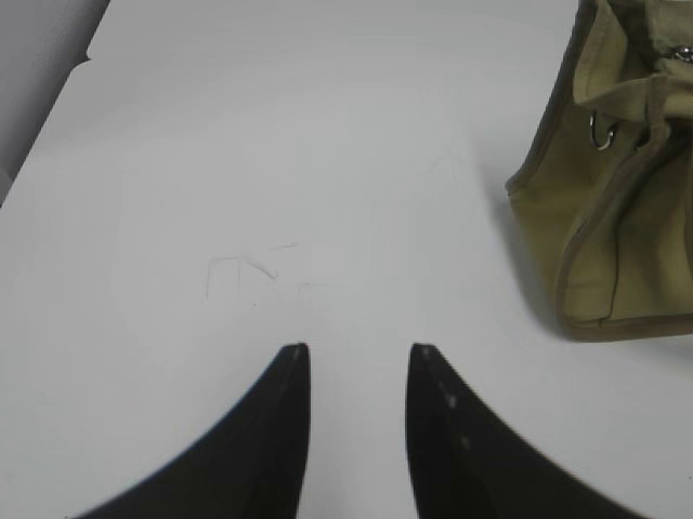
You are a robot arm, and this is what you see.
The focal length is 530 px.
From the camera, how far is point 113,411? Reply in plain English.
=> Point 113,411 lies at roughly 364 millimeters from the camera.
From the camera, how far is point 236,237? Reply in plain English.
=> Point 236,237 lies at roughly 465 millimeters from the camera.
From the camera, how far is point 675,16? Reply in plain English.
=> Point 675,16 lies at roughly 294 millimeters from the camera.
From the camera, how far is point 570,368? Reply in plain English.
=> Point 570,368 lies at roughly 374 millimeters from the camera.
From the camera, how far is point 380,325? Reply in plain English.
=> Point 380,325 lies at roughly 402 millimeters from the camera.
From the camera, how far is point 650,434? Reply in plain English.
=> Point 650,434 lies at roughly 342 millimeters from the camera.
